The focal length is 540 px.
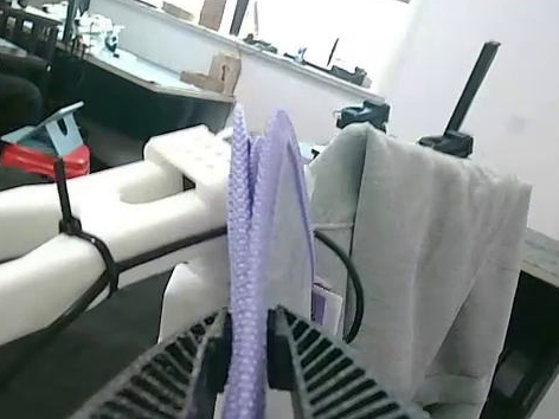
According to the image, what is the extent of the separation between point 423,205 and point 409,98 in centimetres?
123.3

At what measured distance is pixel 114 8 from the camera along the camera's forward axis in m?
2.500

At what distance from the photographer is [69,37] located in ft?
6.414

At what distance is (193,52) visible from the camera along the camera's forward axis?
2.311 meters

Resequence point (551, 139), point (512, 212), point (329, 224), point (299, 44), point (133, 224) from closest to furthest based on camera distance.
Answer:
point (133, 224) → point (329, 224) → point (512, 212) → point (551, 139) → point (299, 44)

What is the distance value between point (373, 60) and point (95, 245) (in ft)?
5.831

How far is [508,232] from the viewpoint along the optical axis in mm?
705

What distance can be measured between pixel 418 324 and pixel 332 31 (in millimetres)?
1563

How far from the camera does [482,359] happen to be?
72.0 centimetres

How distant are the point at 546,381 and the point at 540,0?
105.4 cm

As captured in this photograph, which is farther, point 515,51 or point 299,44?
point 299,44

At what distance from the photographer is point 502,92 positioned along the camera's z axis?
5.172ft

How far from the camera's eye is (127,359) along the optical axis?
0.459m

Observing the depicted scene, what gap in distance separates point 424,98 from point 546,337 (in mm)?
790

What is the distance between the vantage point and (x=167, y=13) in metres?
2.358

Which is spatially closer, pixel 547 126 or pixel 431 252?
pixel 431 252

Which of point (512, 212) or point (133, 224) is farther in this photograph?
point (512, 212)

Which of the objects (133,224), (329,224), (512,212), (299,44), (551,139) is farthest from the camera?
(299,44)

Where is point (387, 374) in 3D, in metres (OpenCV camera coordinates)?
(0.122, 0.186, 0.598)

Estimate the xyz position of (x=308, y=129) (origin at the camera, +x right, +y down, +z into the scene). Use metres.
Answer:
(0.108, -0.296, 1.987)

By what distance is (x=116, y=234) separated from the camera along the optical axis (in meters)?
0.245

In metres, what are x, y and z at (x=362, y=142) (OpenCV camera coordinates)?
(0.084, -0.067, 0.535)

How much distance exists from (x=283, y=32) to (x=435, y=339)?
165.0 cm
